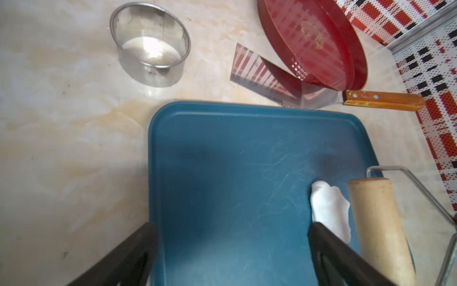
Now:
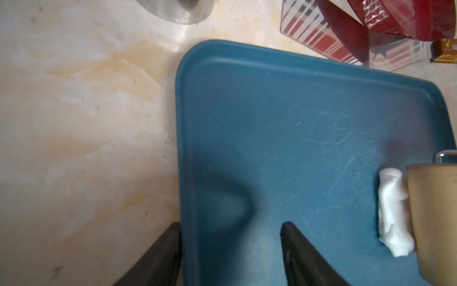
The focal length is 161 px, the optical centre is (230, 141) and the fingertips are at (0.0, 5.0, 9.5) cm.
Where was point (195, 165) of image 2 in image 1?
[162, 184]
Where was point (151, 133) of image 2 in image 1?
[135, 159]
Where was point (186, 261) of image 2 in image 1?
[155, 247]
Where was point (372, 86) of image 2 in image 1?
[303, 120]
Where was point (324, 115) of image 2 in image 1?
[263, 144]
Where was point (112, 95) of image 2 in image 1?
[110, 135]
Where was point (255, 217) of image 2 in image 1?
[207, 221]
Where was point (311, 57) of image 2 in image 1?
[251, 105]
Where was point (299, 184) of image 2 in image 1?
[243, 196]
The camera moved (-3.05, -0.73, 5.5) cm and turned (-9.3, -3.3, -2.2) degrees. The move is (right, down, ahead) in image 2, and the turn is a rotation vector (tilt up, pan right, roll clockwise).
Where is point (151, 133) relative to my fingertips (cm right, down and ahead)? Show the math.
Match in image 1: (135, 159)
Lens distortion: small
Without the rotation = (135, 159) rotated by (9.3, 3.3, 2.2) degrees = (147, 129)
Shift in x = 147 - 151 = -4 px, too small to triangulate
Depth by eye ≈ 10.2 cm
Right of the camera = (x - centre x) × depth / focal length = (151 - 230) × 10.2 / 161 = -5.0 cm
Down from the camera = (y - centre y) × depth / focal length = (133 - 141) × 10.2 / 161 = -0.5 cm
From the fingertips = (right, down, depth) - fingertips = (-5.0, -0.5, 10.2) - (0.0, 5.0, 9.5) = (-5.0, -5.5, 0.7) cm
If I closed now, would that point be between the fingertips? no
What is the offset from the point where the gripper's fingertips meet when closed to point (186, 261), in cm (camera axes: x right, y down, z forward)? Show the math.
Match in image 1: (155, 247)
Lens distortion: small
Without the rotation = (155, 247) rotated by (9.3, 3.3, 2.2) degrees = (169, 209)
Shift in y = 209 - 261 = -52 px
Pixels from centre = 209 - 141 = 68 px
Depth = (focal length × move down - pixels from centre × move ahead) / shift = (161 × (-0.73) - 68 × 5.5) / (-52) = (-117.53 - 374) / (-52) = -491.53 / (-52) = 9.5 cm
Right of the camera ≈ -2.6 cm
Down from the camera ≈ 6.7 cm
From the fingertips = (right, down, depth) - fingertips = (-2.6, 6.7, 9.5) - (0.0, 5.0, 9.5) = (-2.6, 1.7, 0.0) cm
If I closed now, would that point be between the fingertips? maybe
